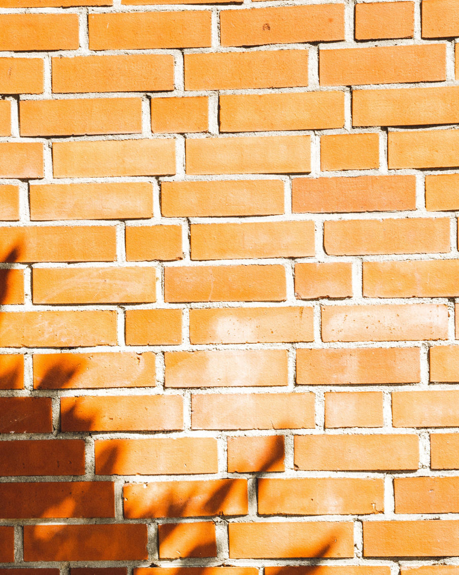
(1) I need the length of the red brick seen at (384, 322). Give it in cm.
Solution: 23.9 cm
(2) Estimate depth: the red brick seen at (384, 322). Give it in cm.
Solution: 120.3 cm
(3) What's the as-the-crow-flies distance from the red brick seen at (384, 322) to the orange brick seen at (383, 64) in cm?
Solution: 48.7 cm
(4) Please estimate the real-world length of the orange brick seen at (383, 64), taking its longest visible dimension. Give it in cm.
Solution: 23.7 cm
